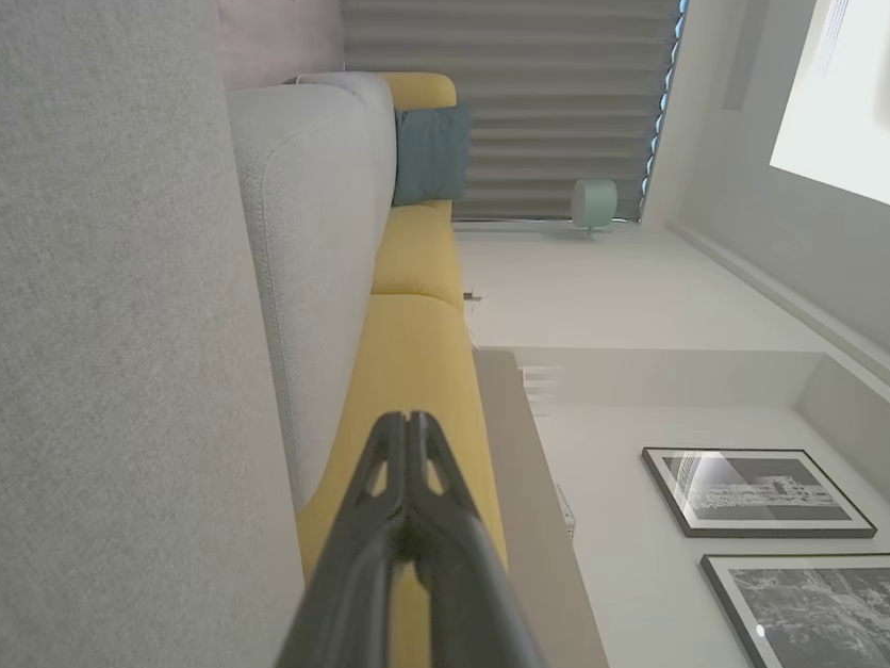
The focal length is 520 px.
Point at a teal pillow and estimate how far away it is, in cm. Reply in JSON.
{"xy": [429, 129], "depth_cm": 256.4}
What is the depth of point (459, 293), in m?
1.907
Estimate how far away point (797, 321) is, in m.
2.365
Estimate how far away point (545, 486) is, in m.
1.409
